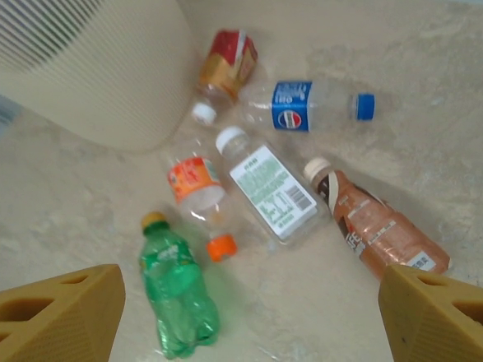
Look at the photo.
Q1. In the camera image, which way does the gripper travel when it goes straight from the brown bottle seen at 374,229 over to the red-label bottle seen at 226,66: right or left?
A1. Left

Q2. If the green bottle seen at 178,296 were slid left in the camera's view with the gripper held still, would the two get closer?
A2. No

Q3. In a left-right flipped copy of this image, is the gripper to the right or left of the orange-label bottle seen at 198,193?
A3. Left

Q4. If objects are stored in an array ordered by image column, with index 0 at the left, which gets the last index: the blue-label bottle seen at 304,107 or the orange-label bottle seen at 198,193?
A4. The blue-label bottle

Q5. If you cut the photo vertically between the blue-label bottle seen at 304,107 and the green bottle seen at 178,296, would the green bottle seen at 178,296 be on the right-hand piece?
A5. No

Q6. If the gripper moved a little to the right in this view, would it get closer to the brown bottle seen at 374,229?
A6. Yes

